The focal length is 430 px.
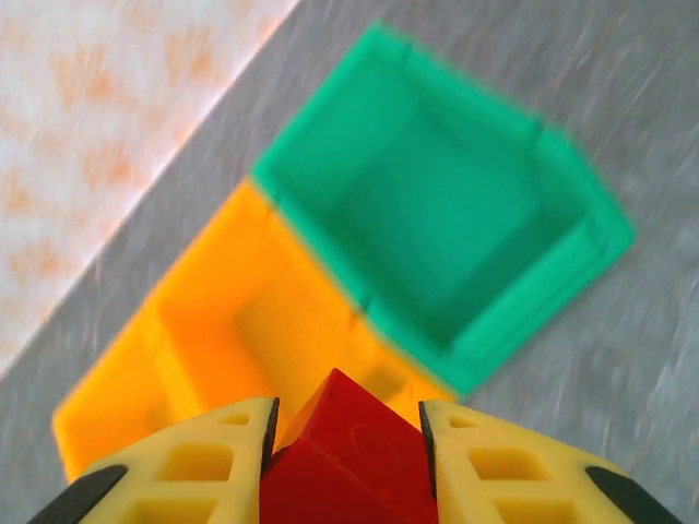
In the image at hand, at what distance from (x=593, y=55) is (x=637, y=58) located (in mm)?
24

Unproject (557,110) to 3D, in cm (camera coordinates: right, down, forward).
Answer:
(12.8, -9.3, 26.7)

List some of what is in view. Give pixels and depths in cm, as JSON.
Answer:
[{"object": "red brick", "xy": [350, 465], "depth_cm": 7.2}]

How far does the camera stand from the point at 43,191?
422 mm

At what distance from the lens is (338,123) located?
273 millimetres

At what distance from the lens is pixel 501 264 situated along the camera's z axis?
0.260 meters

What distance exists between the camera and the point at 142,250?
0.439 metres

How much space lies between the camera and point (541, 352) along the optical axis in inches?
9.53

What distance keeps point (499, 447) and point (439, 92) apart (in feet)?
0.665

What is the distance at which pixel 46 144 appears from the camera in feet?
1.292

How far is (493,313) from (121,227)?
1.366ft

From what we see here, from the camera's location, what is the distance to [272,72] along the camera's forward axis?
1.320ft

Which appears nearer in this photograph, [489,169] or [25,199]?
[489,169]

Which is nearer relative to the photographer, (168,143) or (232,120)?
(232,120)

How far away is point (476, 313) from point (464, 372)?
50 mm

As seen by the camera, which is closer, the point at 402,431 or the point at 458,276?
the point at 402,431

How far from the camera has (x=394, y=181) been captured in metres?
0.308

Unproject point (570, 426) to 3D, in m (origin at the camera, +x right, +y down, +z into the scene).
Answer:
(0.116, 0.090, 0.227)
